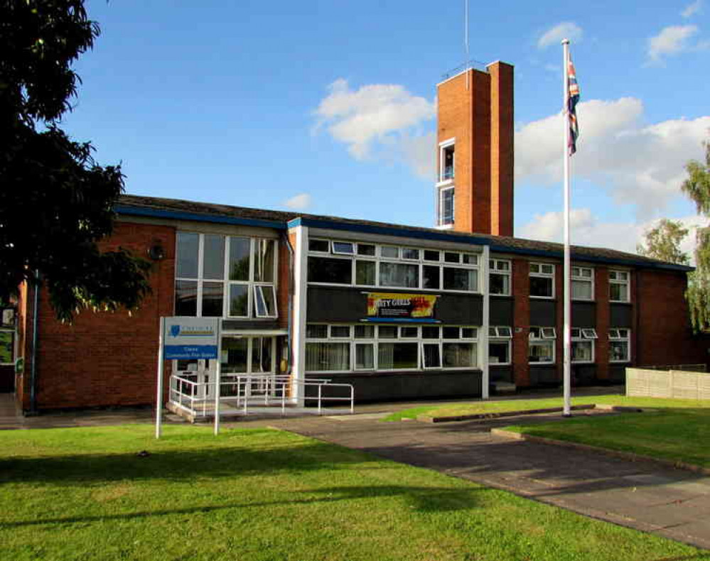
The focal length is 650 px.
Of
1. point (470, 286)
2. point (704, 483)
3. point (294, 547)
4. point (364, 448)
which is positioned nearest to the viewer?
point (294, 547)

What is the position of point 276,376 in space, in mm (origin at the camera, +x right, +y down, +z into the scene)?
(-2232, 2704, 18391)

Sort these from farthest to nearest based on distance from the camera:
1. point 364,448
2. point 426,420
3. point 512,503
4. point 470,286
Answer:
1. point 470,286
2. point 426,420
3. point 364,448
4. point 512,503

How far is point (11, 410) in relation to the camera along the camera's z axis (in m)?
17.1

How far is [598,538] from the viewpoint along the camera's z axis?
6062mm

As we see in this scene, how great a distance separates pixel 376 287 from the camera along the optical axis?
2075cm

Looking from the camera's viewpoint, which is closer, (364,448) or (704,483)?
(704,483)

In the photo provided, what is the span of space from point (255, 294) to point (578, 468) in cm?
1193

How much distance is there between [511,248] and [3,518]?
68.7ft

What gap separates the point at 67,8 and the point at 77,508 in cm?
615

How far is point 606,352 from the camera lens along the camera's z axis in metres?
28.1

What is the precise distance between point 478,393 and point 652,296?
12268 mm

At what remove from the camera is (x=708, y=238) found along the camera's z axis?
30.4 m

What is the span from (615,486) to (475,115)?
111 feet

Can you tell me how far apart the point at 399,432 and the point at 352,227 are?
832cm

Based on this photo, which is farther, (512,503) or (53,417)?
(53,417)

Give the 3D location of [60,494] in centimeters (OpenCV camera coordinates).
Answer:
(-325, 236, 717)

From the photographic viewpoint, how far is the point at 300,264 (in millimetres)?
19219

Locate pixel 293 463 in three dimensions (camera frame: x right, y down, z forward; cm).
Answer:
(-89, 265, 941)

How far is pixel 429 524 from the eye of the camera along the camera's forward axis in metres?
6.37

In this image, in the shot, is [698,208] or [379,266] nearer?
[379,266]

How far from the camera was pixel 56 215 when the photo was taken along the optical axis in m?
8.30

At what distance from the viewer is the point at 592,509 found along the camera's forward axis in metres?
7.37
